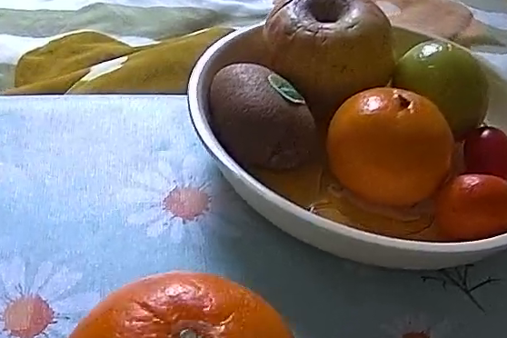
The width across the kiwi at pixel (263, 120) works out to 1.9 inches.
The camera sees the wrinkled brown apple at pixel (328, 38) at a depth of 12.6 inches.
